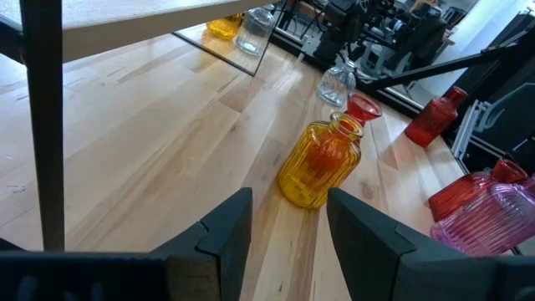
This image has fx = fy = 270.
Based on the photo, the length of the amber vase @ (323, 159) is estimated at 0.101 m.
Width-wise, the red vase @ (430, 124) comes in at 0.057 m.
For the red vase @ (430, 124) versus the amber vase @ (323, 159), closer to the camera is the amber vase.
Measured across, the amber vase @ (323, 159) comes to 0.058 m.
